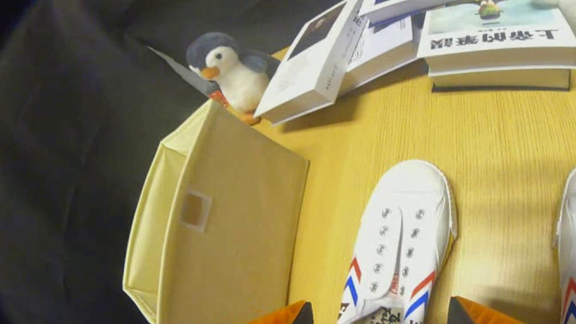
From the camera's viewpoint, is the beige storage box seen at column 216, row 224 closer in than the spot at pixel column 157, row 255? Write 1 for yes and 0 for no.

1

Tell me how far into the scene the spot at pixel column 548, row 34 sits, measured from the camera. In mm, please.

Roughly 158 mm.

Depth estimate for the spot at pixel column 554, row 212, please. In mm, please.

About 157 mm from the camera.

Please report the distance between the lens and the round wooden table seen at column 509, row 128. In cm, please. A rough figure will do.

Its depth is about 22 cm.

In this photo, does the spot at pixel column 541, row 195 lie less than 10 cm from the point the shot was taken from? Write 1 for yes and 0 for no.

0

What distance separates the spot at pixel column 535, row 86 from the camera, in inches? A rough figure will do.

8 in from the camera.

